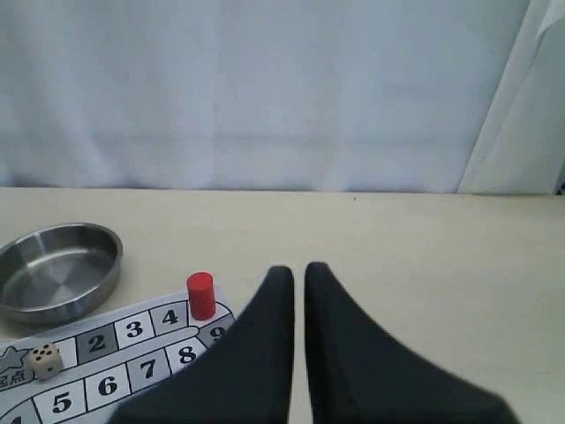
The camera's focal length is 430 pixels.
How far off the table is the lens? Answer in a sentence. The camera is at 45.7 centimetres.
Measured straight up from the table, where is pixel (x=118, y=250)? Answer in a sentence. It's 4.4 centimetres up.
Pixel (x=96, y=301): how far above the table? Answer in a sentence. It's 1.7 centimetres up.
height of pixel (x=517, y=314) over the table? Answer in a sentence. Its height is 0.0 centimetres.
